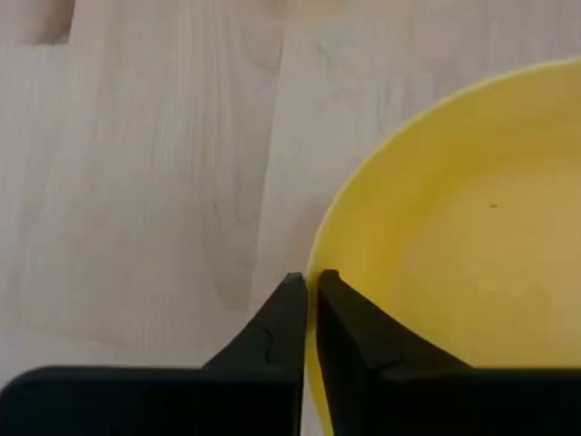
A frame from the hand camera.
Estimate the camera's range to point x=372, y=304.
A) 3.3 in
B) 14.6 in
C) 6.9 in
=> A
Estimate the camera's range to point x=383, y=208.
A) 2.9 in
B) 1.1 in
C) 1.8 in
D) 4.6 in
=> D
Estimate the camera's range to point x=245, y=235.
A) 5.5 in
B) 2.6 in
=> A
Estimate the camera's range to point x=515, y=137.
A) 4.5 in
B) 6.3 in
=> A
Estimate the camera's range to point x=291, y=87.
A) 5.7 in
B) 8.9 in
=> A
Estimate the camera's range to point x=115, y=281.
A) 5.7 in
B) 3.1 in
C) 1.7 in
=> A
